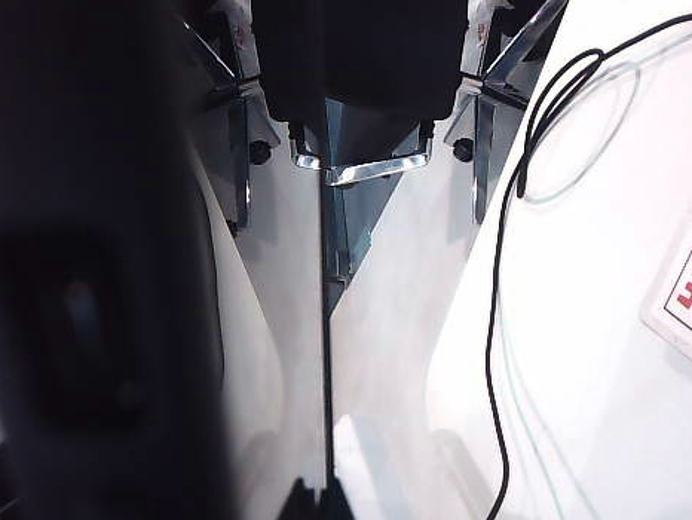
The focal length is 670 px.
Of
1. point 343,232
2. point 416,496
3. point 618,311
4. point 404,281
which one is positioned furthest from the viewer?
point 343,232

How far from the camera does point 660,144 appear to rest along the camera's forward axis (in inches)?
13.72

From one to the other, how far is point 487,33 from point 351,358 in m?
1.384

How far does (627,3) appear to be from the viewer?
0.395 meters

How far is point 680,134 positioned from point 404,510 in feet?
0.935

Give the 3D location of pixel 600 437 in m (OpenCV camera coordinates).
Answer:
(0.132, 0.092, 0.350)

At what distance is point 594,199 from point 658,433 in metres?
0.139

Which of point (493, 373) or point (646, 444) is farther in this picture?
point (493, 373)

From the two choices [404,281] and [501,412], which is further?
[404,281]

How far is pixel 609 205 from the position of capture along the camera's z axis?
1.235 feet

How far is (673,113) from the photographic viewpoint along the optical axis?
13.50 inches

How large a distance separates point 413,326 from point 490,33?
0.908m

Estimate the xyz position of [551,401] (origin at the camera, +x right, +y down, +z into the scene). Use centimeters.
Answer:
(12.0, 8.3, 39.4)

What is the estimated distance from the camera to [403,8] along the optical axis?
1.477 meters

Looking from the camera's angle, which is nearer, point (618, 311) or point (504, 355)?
point (618, 311)

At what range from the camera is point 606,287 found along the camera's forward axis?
0.366 meters

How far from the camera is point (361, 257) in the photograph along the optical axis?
9.204ft

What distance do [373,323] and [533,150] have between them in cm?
207.1

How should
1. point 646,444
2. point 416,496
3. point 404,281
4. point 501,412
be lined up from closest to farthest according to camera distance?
point 646,444
point 501,412
point 416,496
point 404,281

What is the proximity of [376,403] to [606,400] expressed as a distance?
202.8 cm

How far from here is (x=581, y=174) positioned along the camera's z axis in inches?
16.06

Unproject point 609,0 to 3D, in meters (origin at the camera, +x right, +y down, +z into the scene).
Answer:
(0.162, -0.159, 0.411)

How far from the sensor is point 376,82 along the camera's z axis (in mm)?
1473
